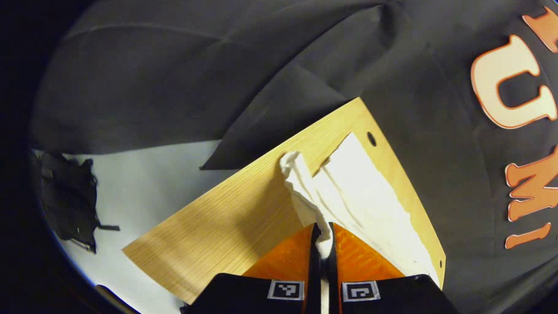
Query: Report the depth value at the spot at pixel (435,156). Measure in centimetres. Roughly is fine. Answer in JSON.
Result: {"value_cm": 59}
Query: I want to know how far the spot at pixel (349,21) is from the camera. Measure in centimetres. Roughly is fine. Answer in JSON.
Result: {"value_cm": 41}
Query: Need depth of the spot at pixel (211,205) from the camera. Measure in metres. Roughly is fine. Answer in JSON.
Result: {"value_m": 0.21}
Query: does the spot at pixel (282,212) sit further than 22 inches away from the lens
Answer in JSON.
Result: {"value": false}
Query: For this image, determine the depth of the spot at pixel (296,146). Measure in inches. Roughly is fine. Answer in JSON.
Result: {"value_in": 14}
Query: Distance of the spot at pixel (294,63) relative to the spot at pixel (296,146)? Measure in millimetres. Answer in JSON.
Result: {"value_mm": 372}
